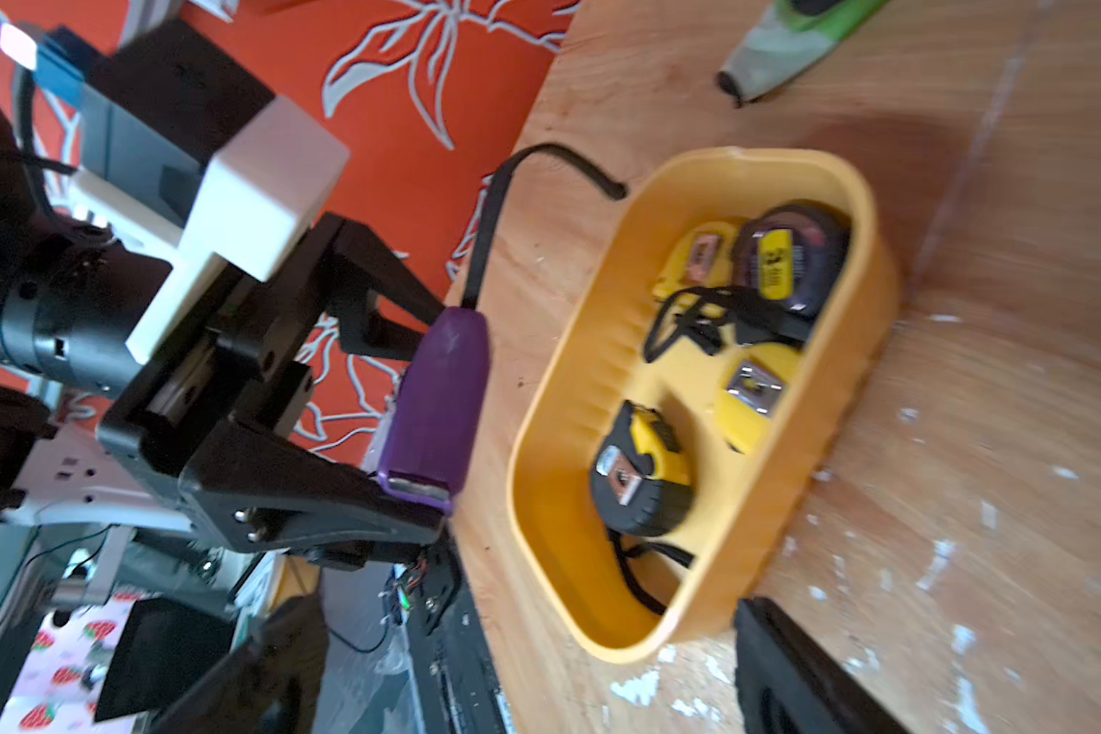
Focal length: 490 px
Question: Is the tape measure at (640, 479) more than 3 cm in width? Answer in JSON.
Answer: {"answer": true}

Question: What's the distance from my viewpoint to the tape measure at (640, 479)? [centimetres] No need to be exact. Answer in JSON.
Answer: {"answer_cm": 28}

